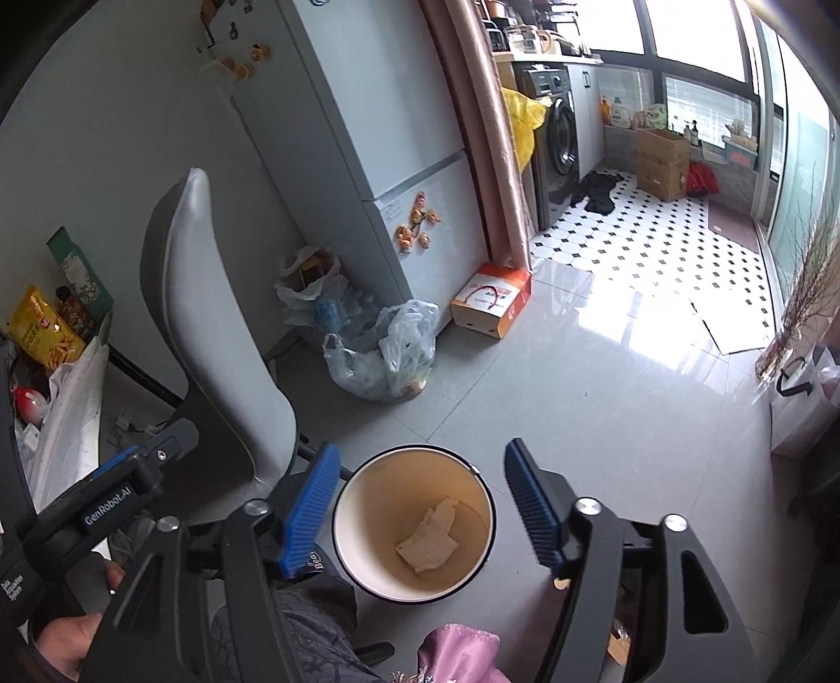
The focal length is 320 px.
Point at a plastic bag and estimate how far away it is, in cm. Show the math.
Location: (386, 366)
Edge pixels: (330, 375), (434, 341)
Span in pixels = √((434 − 330)² + (375 − 341)²) = 109 px
True span ≈ 34.0 cm
Depth = focal length × true span / span in pixels = 320 × 34.0 / 109 = 99.8 cm
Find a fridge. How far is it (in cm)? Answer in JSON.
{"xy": [348, 112], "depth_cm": 57.9}
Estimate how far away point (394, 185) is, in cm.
77.8
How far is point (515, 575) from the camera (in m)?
0.62
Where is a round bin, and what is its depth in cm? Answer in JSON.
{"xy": [389, 494], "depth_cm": 55.0}
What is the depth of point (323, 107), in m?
0.57
